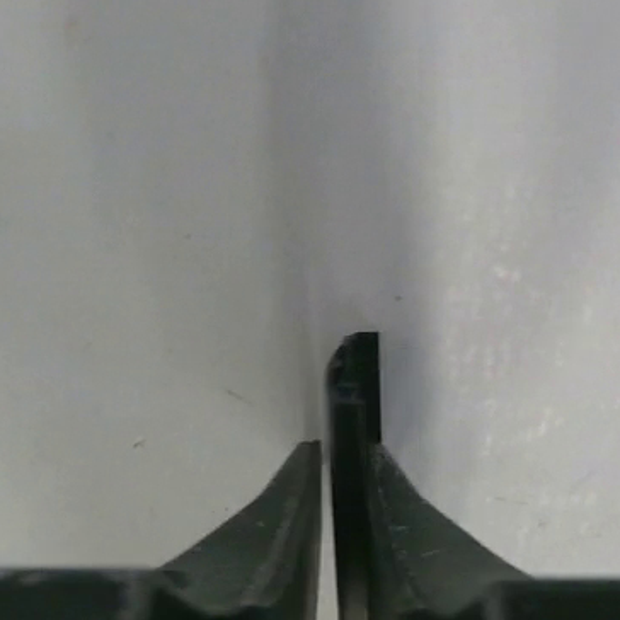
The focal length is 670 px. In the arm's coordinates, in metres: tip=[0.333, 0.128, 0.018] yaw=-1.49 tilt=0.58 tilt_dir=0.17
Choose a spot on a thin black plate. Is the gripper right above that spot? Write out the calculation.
Thin black plate: at (356, 385)
Spot straight below the gripper: (339, 456)
Offset right in the picture: about 0.005 m
Offset up in the picture: about 0.019 m
Picture right, in the arm's axes = (cos(yaw), sin(yaw)) = (cos(-1.49), sin(-1.49)) = (0.081, -0.997)
Picture up, in the arm's axes = (-sin(yaw), cos(yaw)) = (0.997, 0.081)
Move = offset right * picture right + offset up * picture up = 0.005 * (0.081, -0.997) + 0.019 * (0.997, 0.081) = (0.019, -0.003) m
Target = tip + move = (0.333, 0.128) + (0.019, -0.003) = (0.352, 0.125) m
Distance to move = sqrt(0.019^2 + (-0.003)^2) = 0.019 m
Lined up (within 0.02 m)? 0.019 < 0.02, so yes
